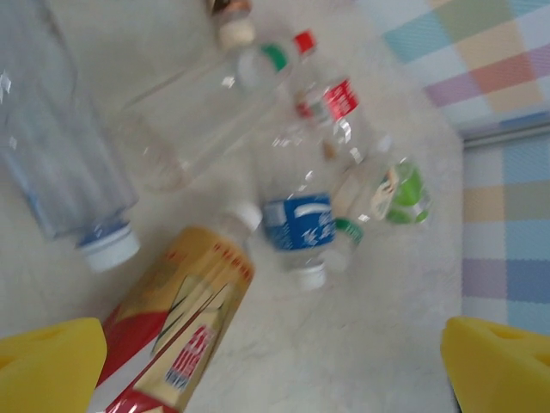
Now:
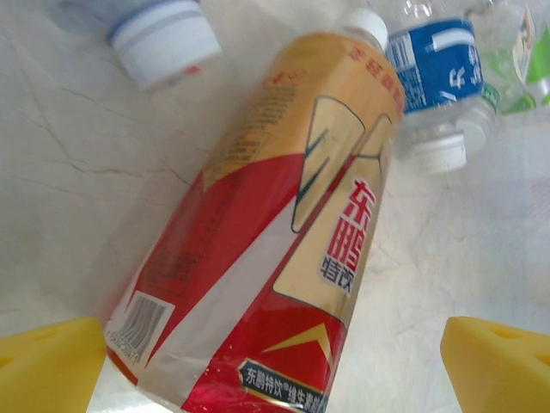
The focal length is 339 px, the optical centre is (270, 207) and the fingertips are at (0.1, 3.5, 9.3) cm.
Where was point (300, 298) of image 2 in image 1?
[148, 393]
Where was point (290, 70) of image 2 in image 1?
[180, 251]
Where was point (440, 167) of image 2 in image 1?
[307, 286]
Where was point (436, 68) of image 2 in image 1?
[297, 228]
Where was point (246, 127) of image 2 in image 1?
[145, 286]
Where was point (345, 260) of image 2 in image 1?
[183, 370]
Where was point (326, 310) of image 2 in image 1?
[165, 399]
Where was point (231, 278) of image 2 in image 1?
[112, 381]
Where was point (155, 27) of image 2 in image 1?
[100, 249]
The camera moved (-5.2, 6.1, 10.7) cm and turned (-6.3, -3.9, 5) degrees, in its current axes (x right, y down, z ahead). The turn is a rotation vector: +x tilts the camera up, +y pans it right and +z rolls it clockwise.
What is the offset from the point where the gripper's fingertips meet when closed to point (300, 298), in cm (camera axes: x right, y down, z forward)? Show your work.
Match in image 1: (148, 393)
Lens distortion: small
Corrected for the turn = (148, 393) rotated by (6.3, 3.9, -5) degrees = (193, 352)
Shift in x = 193 - 300 = -107 px
Pixels from centre = 193 - 270 = -77 px
Depth = (focal length * move right - pixels from centre * move ahead) / shift = (339 * (-5.2) - (-77) * 10.7) / (-107) = (-1762.8 - (-823.9)) / (-107) = -938.9 / (-107) = 8.8 cm
Right of the camera = (x - centre x) * depth / focal length = (300 - 270) * 8.8 / 339 = 0.8 cm
Down from the camera = (y - centre y) * depth / focal length = (298 - 207) * 8.8 / 339 = 2.4 cm
Offset = (right, down, depth) - fingertips = (0.8, 2.4, 8.8) - (0.1, 3.5, 9.3) = (0.7, -1.1, -0.5) cm
Would closing now pinch that exact spot? maybe
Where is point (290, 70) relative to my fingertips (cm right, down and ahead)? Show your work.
Match in image 1: (180, 251)
Lens distortion: small
Corrected for the turn = (180, 251) rotated by (6.3, 3.9, -5) degrees = (207, 220)
Shift in y = 220 - 70 = 150 px
Pixels from centre = 220 - 207 = 13 px
Depth = (focal length * move down - pixels from centre * move ahead) / shift = (339 * 6.1 - 13 * 10.7) / 150 = (2067.9 - 139.1) / 150 = 1928.8 / 150 = 12.9 cm
Right of the camera = (x - centre x) * depth / focal length = (290 - 270) * 12.9 / 339 = 0.8 cm
Down from the camera = (y - centre y) * depth / focal length = (70 - 207) * 12.9 / 339 = -5.2 cm
Offset = (right, down, depth) - fingertips = (0.8, -5.2, 12.9) - (0.1, 3.5, 9.3) = (0.7, -8.7, 3.6) cm
Would closing now pinch that exact spot? no
